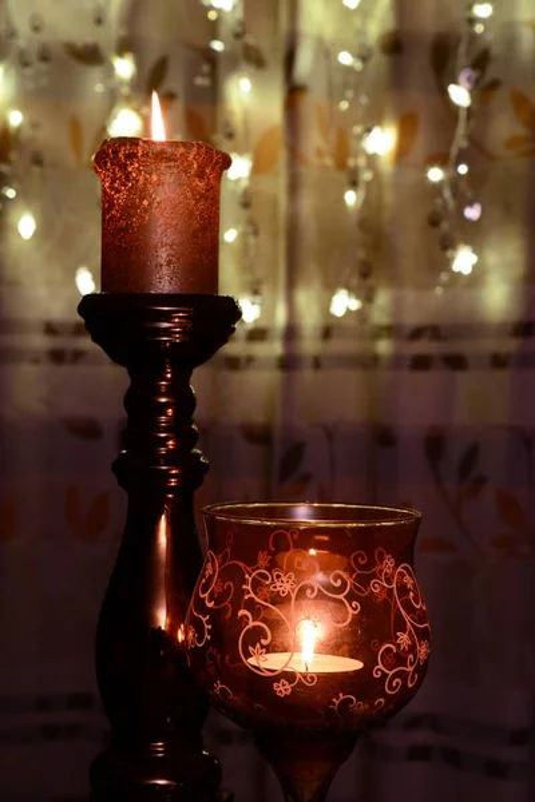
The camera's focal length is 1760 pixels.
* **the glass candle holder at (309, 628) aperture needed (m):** 0.089
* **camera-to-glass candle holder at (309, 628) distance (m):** 0.647
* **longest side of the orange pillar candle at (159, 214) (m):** 0.077
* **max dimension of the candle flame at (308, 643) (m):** 0.019
